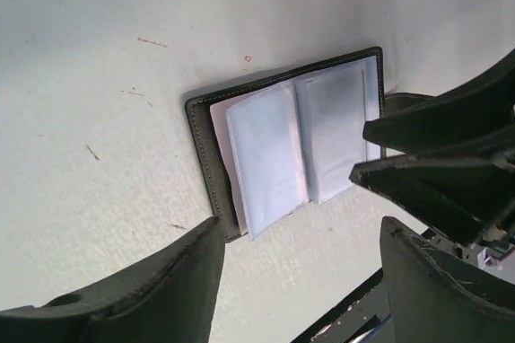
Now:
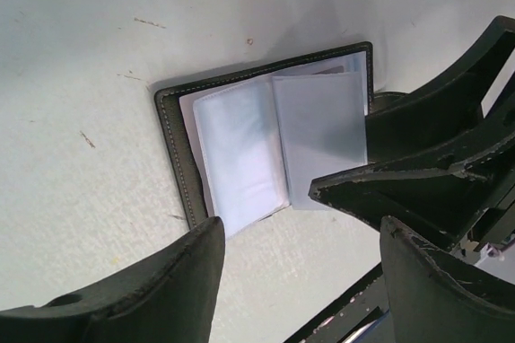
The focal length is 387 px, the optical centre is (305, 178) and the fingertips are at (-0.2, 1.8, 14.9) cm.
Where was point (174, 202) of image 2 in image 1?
[174, 212]
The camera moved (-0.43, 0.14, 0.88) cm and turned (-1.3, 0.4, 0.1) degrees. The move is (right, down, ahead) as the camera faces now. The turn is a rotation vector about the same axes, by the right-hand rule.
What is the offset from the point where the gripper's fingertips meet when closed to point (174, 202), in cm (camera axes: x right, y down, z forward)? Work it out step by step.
Same point in image 1: (174, 212)
Lens distortion: small
Without the rotation = (174, 212) rotated by (1.3, -0.4, -0.1) degrees = (171, 203)
Shift in x = 171 − 174 = -3 px, too small to triangulate
Depth ≈ 23.6 cm
Right of the camera = (x − centre x) × depth ÷ focal length = (174 − 305) × 23.6 ÷ 387 = -8.0 cm
Down from the camera = (y − centre y) × depth ÷ focal length = (202 − 178) × 23.6 ÷ 387 = 1.5 cm
Offset = (right, down, depth) − fingertips = (-8.0, 1.5, 23.6) − (-0.2, 1.8, 14.9) = (-7.8, -0.3, 8.7) cm
Would closing now pinch that exact spot? no
